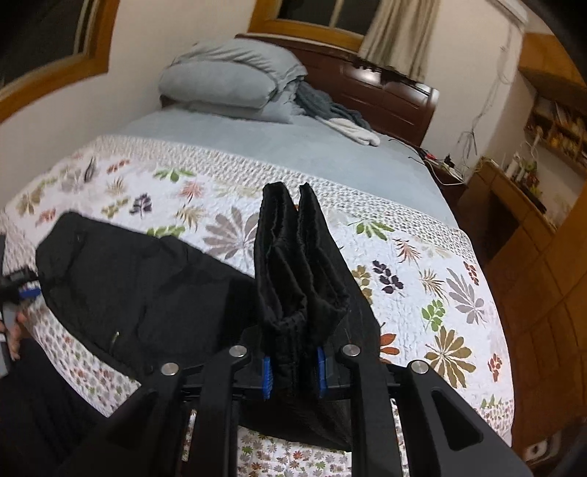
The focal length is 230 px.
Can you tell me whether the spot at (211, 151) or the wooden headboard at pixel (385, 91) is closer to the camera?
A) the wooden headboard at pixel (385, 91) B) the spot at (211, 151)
B) the spot at (211, 151)
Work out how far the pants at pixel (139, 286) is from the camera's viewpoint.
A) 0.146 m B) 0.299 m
B) 0.299 m
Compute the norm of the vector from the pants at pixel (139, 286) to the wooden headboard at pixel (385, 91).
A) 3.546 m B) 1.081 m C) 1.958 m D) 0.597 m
C) 1.958 m
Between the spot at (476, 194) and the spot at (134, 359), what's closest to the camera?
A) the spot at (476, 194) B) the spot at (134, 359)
B) the spot at (134, 359)
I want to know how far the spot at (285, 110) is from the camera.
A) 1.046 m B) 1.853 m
A) 1.046 m
